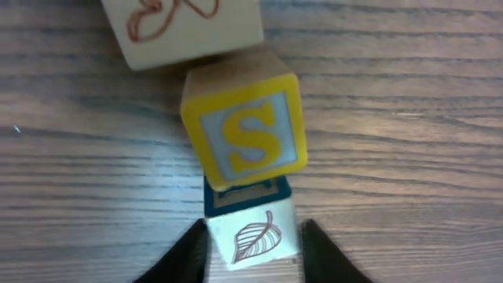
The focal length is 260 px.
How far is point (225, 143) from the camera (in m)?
0.067
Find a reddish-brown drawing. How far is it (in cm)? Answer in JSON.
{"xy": [133, 28], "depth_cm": 5.1}
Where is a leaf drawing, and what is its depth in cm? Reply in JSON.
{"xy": [253, 237], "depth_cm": 8.8}
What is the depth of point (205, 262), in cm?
8.6
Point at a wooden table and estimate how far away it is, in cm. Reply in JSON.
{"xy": [409, 158], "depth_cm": 12.3}
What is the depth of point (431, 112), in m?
0.111
